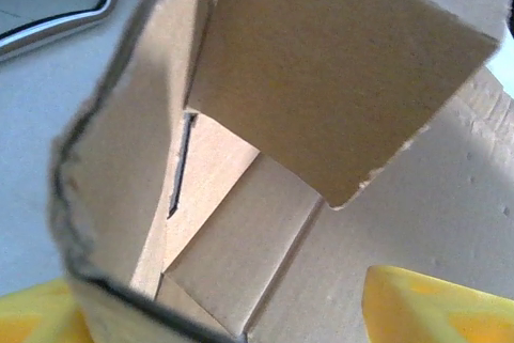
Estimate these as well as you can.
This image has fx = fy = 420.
To push the metal handle located at (26,39) off the farther of the photo's left and right edges, which side of it do I poke, left or right?
A. right
B. left
-> B
Which direction, right or left, do you sweep the metal handle located at (26,39) to get it farther from the gripper, as the camera sees it?
A. left
B. right
-> A
